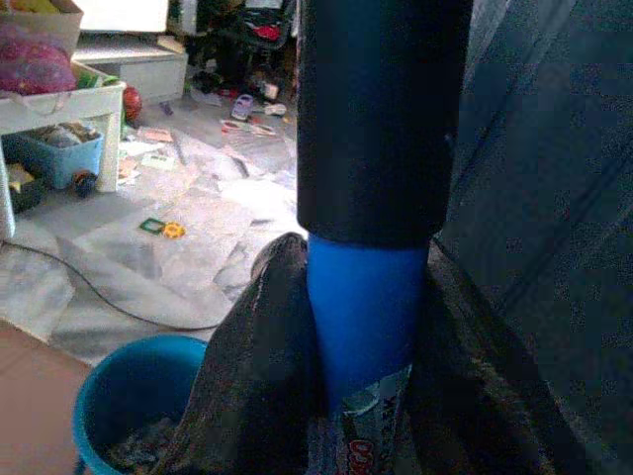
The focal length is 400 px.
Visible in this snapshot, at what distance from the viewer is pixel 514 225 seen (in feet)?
1.456

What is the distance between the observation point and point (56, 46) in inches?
42.38

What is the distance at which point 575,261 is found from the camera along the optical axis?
387 millimetres

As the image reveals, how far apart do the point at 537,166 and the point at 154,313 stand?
991 mm

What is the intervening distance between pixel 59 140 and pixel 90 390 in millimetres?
1049

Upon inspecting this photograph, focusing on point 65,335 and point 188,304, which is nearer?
point 65,335

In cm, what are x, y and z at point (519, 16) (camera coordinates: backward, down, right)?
(-41.7, -22.6, 21.0)

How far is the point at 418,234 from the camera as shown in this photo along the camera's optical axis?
62mm

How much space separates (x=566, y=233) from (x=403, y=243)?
1.331ft

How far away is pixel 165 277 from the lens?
1.210 meters

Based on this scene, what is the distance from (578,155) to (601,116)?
39mm

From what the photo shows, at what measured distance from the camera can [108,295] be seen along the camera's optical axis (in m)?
1.088

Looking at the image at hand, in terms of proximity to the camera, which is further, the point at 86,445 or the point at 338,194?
the point at 86,445

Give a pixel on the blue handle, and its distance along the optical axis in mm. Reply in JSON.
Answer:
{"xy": [368, 318], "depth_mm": 65}

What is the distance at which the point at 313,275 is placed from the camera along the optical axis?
67 mm

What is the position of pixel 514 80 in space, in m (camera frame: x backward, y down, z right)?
(-0.441, -0.168, 0.217)

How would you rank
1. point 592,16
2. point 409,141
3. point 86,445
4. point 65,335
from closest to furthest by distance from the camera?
1. point 409,141
2. point 592,16
3. point 86,445
4. point 65,335

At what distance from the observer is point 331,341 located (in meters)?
0.067
